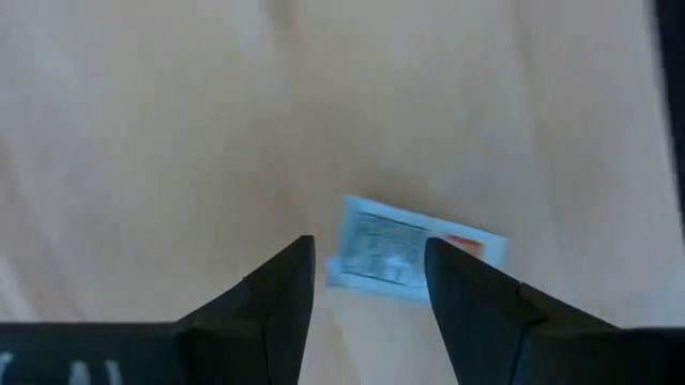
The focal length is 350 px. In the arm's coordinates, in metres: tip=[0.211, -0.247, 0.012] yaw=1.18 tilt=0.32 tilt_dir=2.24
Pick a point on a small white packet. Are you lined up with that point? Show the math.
Small white packet: at (377, 263)
Going straight down, the gripper lands at: (374, 252)
Offset right in the image ≈ 0.001 m
Offset up in the image ≈ -0.004 m
Image right, in the arm's axes = (cos(yaw), sin(yaw)) = (cos(1.18), sin(1.18)) = (0.381, 0.925)
Image up, in the arm's axes = (-sin(yaw), cos(yaw)) = (-0.925, 0.381)
Move = offset right × image right + offset up × image up = 0.001 × (0.381, 0.925) + (-0.004) × (-0.925, 0.381) = (0.004, -0.001) m
Target = tip + move = (0.211, -0.247) + (0.004, -0.001) = (0.215, -0.248) m
Length of the move = √(0.004² + (-0.001)²) = 0.004 m
Lined up (within 0.02 m)? 0.004 < 0.02, so yes
